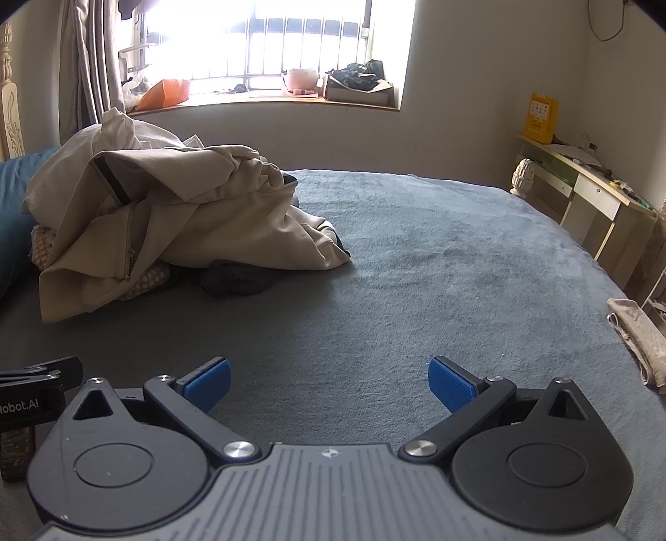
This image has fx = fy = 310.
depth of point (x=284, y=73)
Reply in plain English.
Point (x=284, y=73) appears at a camera distance of 162.5 cm.

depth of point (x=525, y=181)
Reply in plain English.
Point (x=525, y=181) appears at a camera distance of 93.6 cm.

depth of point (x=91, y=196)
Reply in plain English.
Point (x=91, y=196) appears at a camera distance of 33.5 cm.

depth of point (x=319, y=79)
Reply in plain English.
Point (x=319, y=79) appears at a camera distance of 150.7 cm.

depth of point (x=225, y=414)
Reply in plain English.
Point (x=225, y=414) appears at a camera distance of 29.6 cm.

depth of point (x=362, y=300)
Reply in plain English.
Point (x=362, y=300) appears at a camera distance of 44.8 cm.

